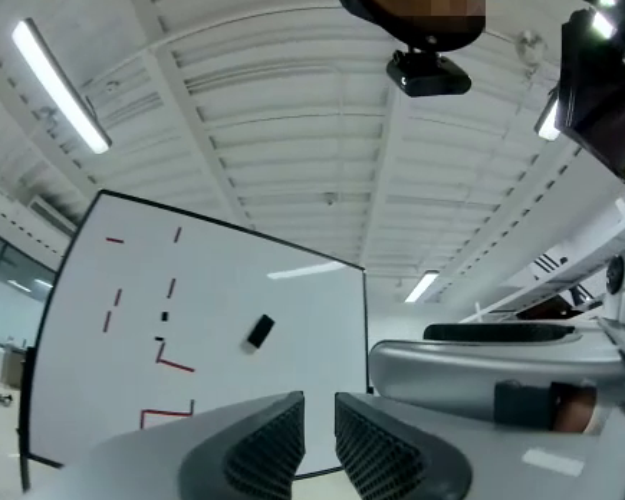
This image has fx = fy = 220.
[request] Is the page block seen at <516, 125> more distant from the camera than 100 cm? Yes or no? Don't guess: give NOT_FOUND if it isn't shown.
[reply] NOT_FOUND
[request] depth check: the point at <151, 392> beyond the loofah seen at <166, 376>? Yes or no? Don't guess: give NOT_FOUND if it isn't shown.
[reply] NOT_FOUND
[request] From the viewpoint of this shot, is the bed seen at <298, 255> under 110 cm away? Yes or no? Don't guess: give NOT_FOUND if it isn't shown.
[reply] NOT_FOUND
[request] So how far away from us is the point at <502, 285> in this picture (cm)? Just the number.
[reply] 297
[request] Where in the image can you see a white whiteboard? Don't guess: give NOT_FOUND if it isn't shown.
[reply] <219, 355>
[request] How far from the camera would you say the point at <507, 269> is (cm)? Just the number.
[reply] 262
